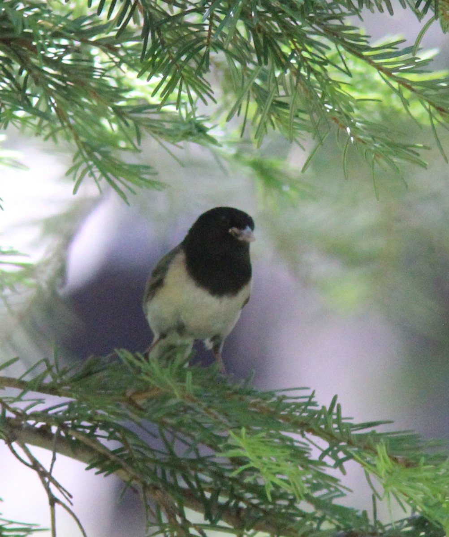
Prompt: How far into the scene is the dark-eyed junco at 201,282, counting from the camera?
Response: 561 mm.

Prompt: Distance of point 248,167 from the lens?
Response: 498 mm.

Prompt: distance from camera to point 171,289?
Response: 565 mm.

Prompt: Distance of point 308,210 from the lens?
Response: 622 mm.

Prompt: What is the distance between the camera and point 324,177?
Response: 595 mm.

Prompt: What's the distance between point 324,177 and the dark-eyed junco at 201,282?
Response: 108 mm.

